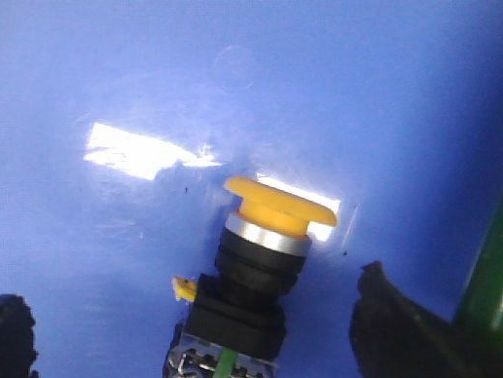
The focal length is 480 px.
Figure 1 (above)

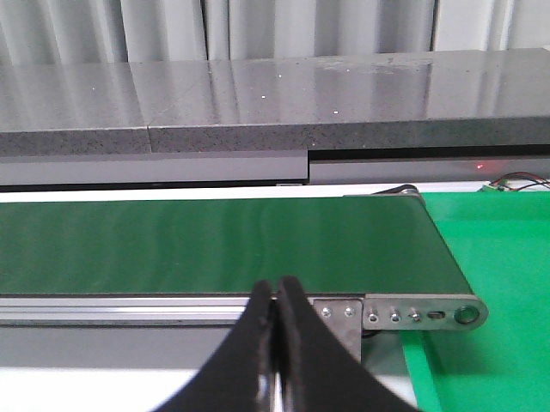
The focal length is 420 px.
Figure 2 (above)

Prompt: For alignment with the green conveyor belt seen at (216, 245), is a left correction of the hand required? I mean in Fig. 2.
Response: yes

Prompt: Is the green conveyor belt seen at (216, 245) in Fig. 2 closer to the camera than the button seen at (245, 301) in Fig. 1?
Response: no

